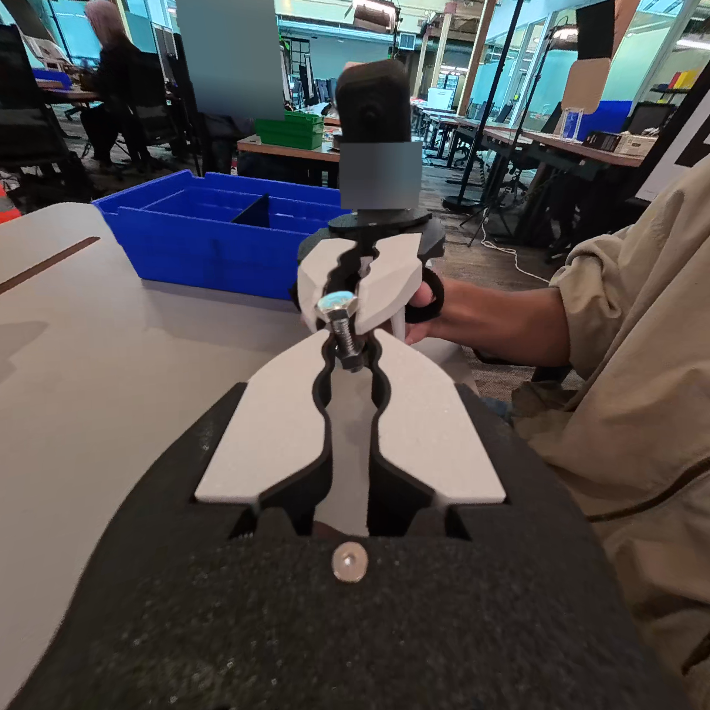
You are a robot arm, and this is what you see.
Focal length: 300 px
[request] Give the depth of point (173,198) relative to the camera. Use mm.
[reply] 478 mm
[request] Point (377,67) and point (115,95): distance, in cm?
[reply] 373.5 cm
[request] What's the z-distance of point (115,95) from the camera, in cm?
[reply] 253.5 cm
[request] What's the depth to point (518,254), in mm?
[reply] 2651 mm
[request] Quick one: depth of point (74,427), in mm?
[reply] 248 mm
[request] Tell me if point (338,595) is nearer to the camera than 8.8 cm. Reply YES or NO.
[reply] YES
